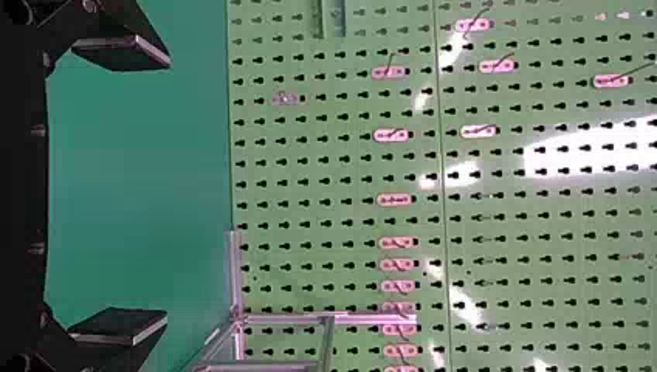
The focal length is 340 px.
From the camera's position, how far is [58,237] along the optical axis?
32.7 cm

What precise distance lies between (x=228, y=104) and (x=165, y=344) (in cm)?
52.8

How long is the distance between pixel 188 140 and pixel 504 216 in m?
0.690

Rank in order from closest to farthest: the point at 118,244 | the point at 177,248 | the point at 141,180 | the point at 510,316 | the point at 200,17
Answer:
the point at 118,244 → the point at 141,180 → the point at 177,248 → the point at 200,17 → the point at 510,316

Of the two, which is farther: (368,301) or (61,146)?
(368,301)

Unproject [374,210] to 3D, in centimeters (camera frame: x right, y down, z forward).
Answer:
(10.7, 5.0, 77.6)

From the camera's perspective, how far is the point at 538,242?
29.66 inches

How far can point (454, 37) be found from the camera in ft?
2.534

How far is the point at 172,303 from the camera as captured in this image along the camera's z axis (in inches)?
20.77

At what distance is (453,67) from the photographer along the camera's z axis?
0.773 m

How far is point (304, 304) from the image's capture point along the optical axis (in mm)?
782

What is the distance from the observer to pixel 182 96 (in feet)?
1.934

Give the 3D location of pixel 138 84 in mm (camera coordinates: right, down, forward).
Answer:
(-267, -147, 469)

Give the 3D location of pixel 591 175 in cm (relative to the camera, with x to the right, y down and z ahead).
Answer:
(59.5, -2.8, 74.9)

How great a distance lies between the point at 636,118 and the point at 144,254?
102.0 centimetres

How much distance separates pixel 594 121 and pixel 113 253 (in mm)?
958

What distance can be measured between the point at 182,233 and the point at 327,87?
0.458m

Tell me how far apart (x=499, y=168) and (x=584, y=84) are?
0.917 feet

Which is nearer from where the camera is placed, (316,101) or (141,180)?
(141,180)

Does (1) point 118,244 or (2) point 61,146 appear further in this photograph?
(1) point 118,244

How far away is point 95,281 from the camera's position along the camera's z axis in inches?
14.53

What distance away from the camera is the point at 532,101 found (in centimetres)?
76.0

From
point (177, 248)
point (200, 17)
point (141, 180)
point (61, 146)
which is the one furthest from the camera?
point (200, 17)
